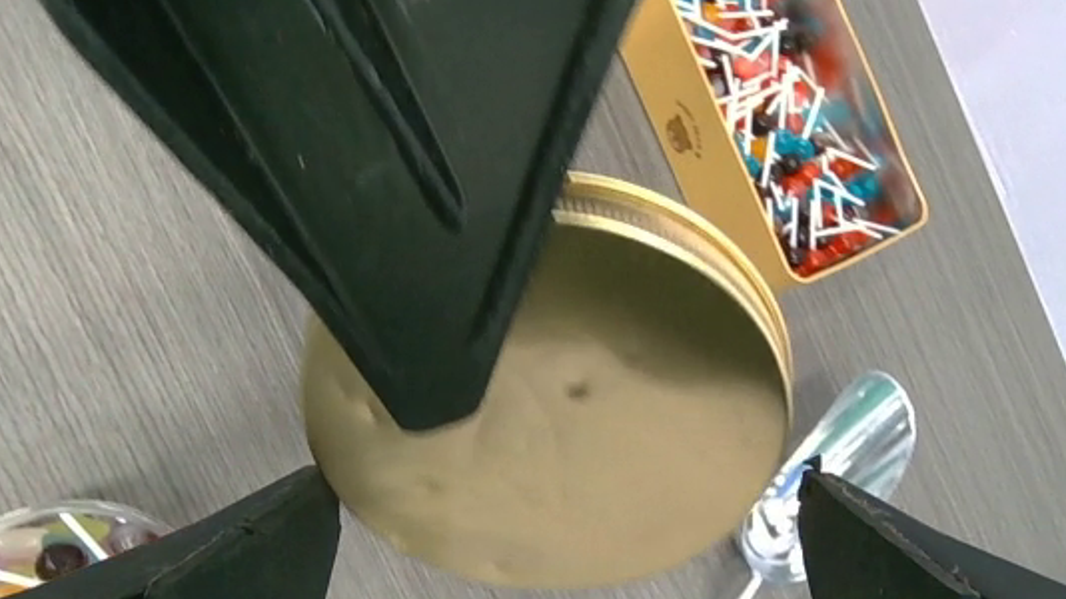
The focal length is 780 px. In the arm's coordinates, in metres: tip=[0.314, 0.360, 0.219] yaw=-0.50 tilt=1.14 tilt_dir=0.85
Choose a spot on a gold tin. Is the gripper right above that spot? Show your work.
Gold tin: at (625, 438)
Going straight down, the gripper lands at: (567, 490)
Gap right in the picture ≈ -0.001 m
Gap up in the picture ≈ 0.006 m
Picture right, in the arm's axes = (cos(yaw), sin(yaw)) = (cos(-0.50), sin(-0.50)) = (0.878, -0.479)
Picture up, in the arm's axes = (-sin(yaw), cos(yaw)) = (0.479, 0.878)
Move = gap right * picture right + gap up * picture up = -0.001 * (0.878, -0.479) + 0.006 * (0.479, 0.878) = (0.002, 0.006) m
Goal = tip + move = (0.314, 0.360) + (0.002, 0.006) = (0.316, 0.366) m
Distance to move = sqrt(0.002^2 + 0.006^2) = 0.006 m
Lined up (within 0.02 m)? 0.006 < 0.02, so yes
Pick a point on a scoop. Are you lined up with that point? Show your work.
Scoop: at (861, 442)
Going straight down, the gripper lands at: (567, 490)
Gap right in the picture ≈ 0.219 m
Gap up in the picture ≈ 0.045 m
Picture right, in the arm's axes = (cos(yaw), sin(yaw)) = (cos(-0.50), sin(-0.50)) = (0.878, -0.479)
Picture up, in the arm's axes = (-sin(yaw), cos(yaw)) = (0.479, 0.878)
Move = gap right * picture right + gap up * picture up = 0.219 * (0.878, -0.479) + 0.045 * (0.479, 0.878) = (0.214, -0.065) m
Goal = tip + move = (0.314, 0.360) + (0.214, -0.065) = (0.528, 0.295) m
Distance to move = sqrt(0.214^2 + (-0.065)^2) = 0.224 m
Lined up (within 0.02 m)? 0.224 >= 0.02, so no
